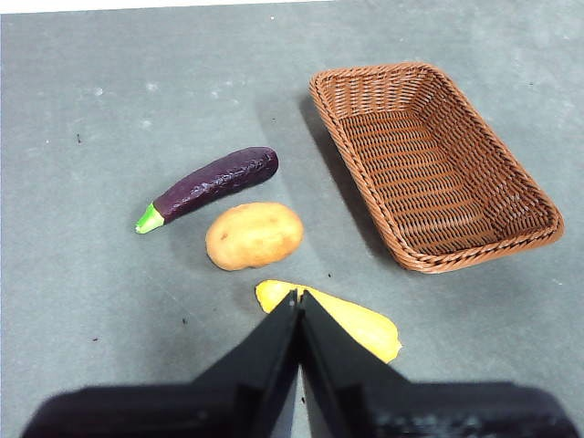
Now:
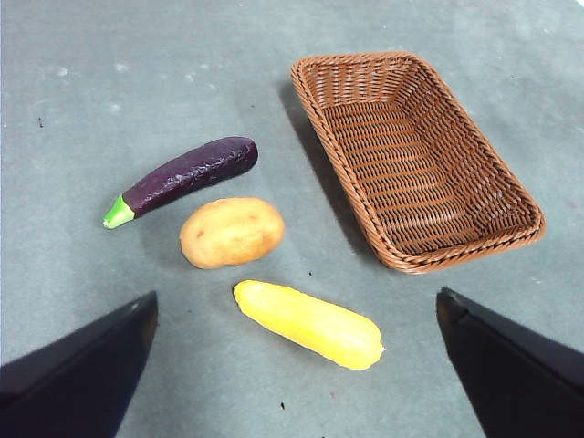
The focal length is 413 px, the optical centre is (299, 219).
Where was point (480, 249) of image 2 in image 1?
[496, 249]
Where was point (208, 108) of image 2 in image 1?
[232, 121]
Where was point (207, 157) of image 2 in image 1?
[231, 166]
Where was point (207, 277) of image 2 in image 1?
[231, 278]
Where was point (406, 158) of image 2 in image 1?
[423, 163]
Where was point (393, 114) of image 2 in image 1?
[410, 122]
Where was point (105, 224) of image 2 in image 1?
[137, 229]
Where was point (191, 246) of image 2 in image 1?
[215, 249]
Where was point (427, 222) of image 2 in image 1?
[445, 225]
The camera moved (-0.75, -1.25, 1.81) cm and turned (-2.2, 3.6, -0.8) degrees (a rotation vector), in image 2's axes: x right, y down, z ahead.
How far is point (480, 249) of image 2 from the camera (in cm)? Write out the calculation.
In image 1: (496, 249)
Lens distortion: small
Corrected for the turn = (496, 249) rotated by (2.2, -3.6, 0.8) degrees = (464, 235)
Disparity in x = 464 - 480 = -16 px
Pixels from centre = 464 - 299 = 165 px
Depth = (focal length * move right - pixels from centre * move ahead) / disparity = (413 * (-0.75) - 165 * 1.81) / (-16) = (-309.75 - 298.65) / (-16) = -608.4 / (-16) = 38.0 cm
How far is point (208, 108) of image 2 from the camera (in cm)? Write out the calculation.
In image 1: (232, 121)
Lens distortion: small
Corrected for the turn = (232, 121) rotated by (2.2, -3.6, 0.8) degrees = (206, 102)
Disparity in y = 102 - 108 = -6 px, too small to triangulate
Depth by eye: about 51.5 cm
